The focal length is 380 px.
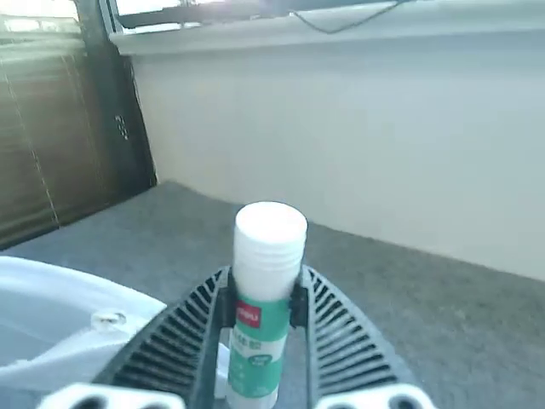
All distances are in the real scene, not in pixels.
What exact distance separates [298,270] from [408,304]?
304 mm

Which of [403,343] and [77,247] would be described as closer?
[403,343]

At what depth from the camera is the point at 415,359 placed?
1.074 ft

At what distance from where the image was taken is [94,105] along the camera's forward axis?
2.242ft

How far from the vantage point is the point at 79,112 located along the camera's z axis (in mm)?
667

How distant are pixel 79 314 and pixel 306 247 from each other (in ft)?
1.181

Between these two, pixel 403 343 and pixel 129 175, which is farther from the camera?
pixel 129 175

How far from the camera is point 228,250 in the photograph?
0.508 meters

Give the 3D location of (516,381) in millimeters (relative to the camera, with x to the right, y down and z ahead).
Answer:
(182, 138, 299)

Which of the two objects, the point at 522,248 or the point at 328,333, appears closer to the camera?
the point at 328,333

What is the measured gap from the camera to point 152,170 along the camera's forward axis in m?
0.754

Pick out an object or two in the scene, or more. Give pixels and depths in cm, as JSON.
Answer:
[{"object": "dark blind", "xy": [51, 128], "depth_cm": 63.9}, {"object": "pale wall", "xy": [383, 128], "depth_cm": 44.1}, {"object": "glue stick", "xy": [265, 282], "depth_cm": 11.5}]

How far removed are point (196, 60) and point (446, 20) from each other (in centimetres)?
35.8

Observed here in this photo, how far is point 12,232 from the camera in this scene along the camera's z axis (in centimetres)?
62.0

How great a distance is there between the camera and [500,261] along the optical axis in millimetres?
426

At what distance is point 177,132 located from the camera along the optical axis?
2.161ft

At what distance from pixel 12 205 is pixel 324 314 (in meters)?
0.678

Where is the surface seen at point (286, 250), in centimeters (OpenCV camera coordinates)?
(0.1, 1.3, 11.1)
